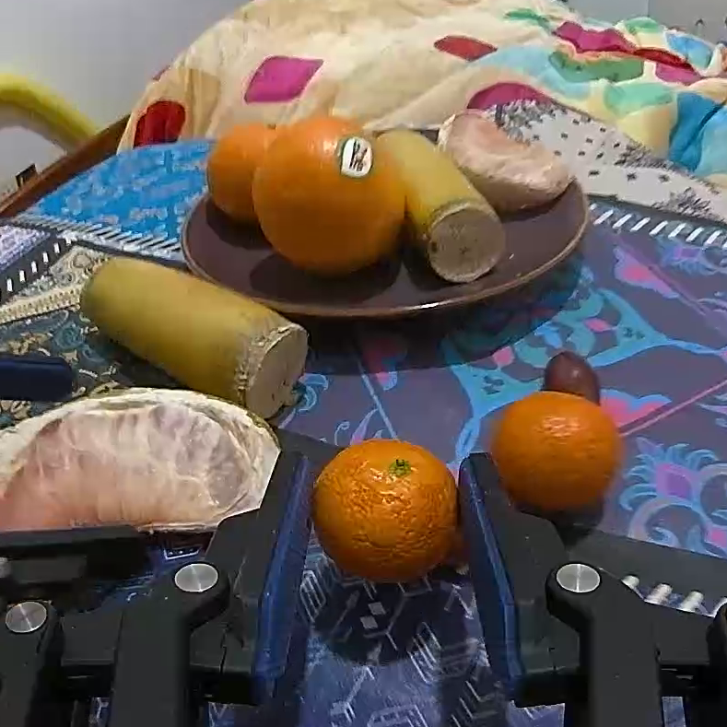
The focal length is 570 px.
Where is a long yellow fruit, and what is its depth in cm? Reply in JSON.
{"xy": [229, 348], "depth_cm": 17.6}
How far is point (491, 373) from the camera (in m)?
0.20
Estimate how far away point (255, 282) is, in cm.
23.9
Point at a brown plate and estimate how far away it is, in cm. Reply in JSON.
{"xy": [224, 252], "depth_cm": 26.0}
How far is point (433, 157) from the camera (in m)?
0.26
